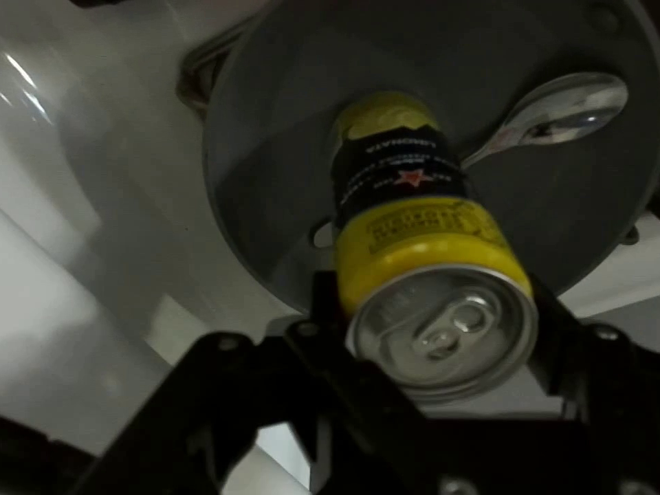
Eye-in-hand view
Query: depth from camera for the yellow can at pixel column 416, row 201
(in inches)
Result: That's 5.9 inches.
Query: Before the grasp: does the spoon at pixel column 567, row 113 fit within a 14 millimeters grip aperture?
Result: nope
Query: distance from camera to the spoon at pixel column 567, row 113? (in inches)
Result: That's 9.3 inches.
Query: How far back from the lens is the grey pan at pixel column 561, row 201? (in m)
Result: Close to 0.267 meters.
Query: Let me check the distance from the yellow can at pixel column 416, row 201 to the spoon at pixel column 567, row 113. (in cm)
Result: Approximately 13.1 centimeters.
